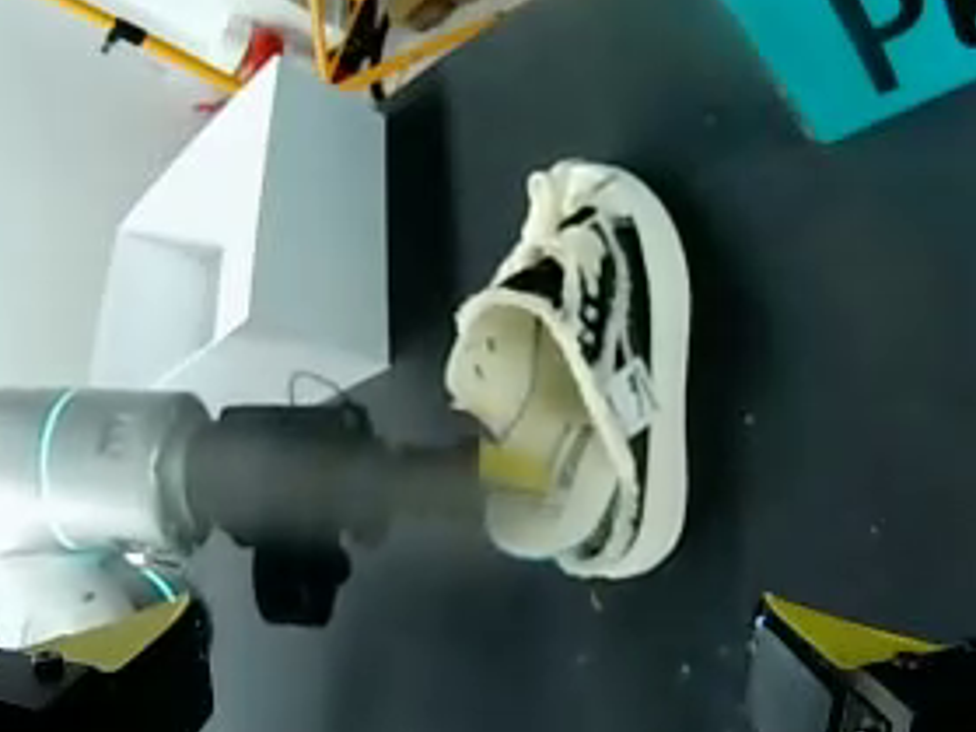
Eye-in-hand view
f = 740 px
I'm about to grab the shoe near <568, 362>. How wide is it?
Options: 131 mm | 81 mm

131 mm

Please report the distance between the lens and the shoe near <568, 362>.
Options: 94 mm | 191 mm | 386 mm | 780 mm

386 mm

